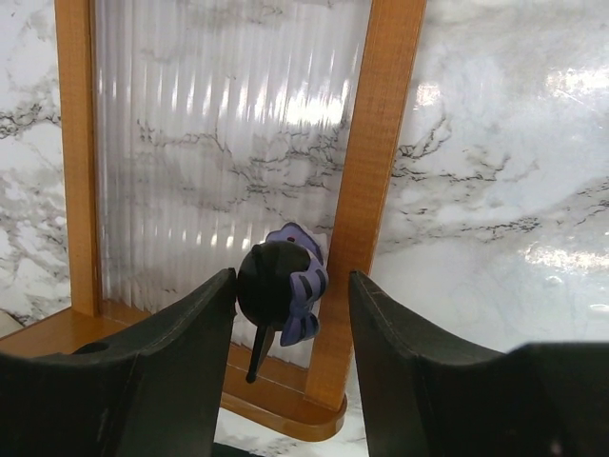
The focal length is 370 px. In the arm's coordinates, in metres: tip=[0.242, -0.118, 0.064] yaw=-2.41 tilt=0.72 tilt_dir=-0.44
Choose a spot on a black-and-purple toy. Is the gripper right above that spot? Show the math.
Black-and-purple toy: pixel (281, 286)
Going straight down, the gripper lands at: (291, 280)
Error right in the picture ~ 0.001 m
Error up in the picture ~ 0.001 m
Picture right, in the arm's axes = (cos(yaw), sin(yaw)) = (cos(-2.41), sin(-2.41)) = (-0.744, -0.668)
Picture up, in the arm's axes = (-sin(yaw), cos(yaw)) = (0.668, -0.744)
Move = error right * picture right + error up * picture up = 0.001 * (-0.744, -0.668) + 0.001 * (0.668, -0.744) = (0.000, -0.001) m
Target = tip + move = (0.242, -0.118) + (0.000, -0.001) = (0.242, -0.119) m
Length of the move = sqrt(0.000**2 + (-0.001)**2) = 0.001 m
Lined up (within 0.02 m)? 0.001 < 0.02, so yes
